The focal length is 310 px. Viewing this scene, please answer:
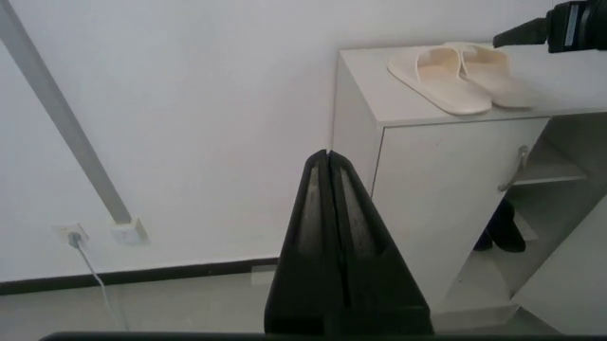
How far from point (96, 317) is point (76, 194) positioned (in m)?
0.42

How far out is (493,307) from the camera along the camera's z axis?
2.764 ft

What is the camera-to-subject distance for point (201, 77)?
1.987 feet

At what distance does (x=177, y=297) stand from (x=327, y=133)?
700mm

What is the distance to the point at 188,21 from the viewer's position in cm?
54.4

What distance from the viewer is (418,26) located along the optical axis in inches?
23.83

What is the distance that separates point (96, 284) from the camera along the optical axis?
0.96m

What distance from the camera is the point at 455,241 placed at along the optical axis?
59.1cm

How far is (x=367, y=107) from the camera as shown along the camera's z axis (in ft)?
1.36

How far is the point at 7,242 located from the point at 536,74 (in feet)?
4.09

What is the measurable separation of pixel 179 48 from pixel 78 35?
168 mm

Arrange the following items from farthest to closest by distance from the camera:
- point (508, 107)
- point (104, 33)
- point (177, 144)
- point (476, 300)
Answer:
point (476, 300) → point (177, 144) → point (104, 33) → point (508, 107)

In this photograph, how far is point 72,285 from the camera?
3.095ft

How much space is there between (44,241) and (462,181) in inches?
40.13

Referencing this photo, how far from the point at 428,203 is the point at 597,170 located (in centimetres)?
39.5

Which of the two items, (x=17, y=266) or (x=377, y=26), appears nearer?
(x=377, y=26)

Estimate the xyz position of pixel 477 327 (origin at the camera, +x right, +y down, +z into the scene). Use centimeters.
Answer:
(53.8, 47.6, 93.8)

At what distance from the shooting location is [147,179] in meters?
0.74

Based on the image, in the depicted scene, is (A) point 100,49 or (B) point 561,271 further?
(B) point 561,271

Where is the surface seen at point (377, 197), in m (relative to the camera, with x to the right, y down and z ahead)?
(0.113, 0.037, 0.465)

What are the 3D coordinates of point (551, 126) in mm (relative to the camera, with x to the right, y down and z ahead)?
(564, -105, 693)

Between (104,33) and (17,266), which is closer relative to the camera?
(104,33)

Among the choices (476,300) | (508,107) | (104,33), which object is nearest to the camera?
(508,107)
